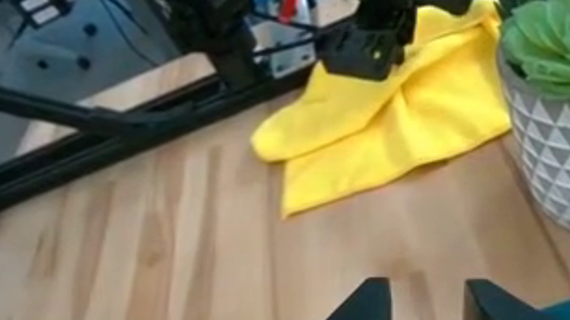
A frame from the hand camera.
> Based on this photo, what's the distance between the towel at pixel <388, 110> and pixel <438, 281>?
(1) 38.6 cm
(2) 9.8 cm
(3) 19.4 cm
3
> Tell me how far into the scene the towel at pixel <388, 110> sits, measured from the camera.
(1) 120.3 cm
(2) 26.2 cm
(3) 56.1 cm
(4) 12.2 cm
3
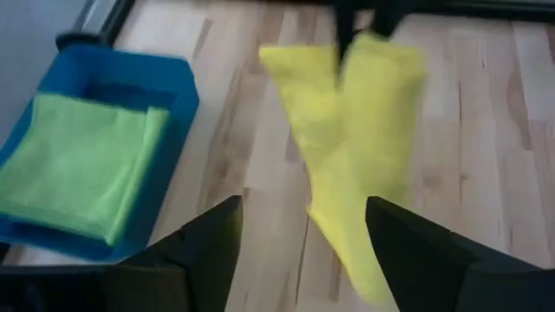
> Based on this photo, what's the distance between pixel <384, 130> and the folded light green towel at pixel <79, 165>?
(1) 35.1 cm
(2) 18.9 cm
1
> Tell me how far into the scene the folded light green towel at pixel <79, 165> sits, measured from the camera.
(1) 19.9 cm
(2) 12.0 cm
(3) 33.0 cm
3
